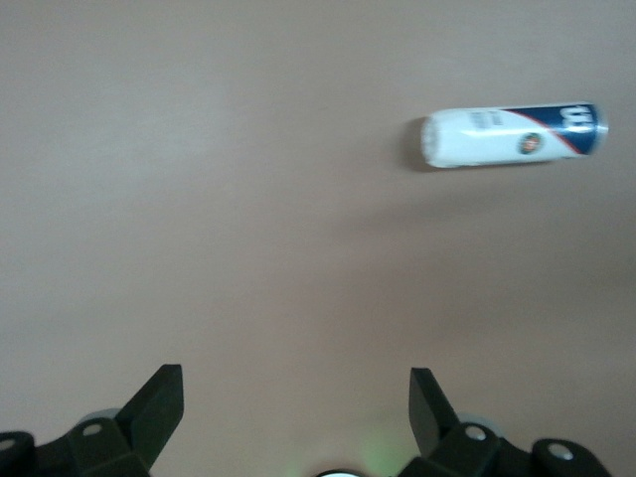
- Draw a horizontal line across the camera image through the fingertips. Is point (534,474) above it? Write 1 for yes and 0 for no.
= 0
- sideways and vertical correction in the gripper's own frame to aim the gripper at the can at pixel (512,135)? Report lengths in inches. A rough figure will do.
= 10 right / 7 up
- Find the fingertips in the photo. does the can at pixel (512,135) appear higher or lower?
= higher
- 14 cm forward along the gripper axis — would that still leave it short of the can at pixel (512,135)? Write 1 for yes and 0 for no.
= 1
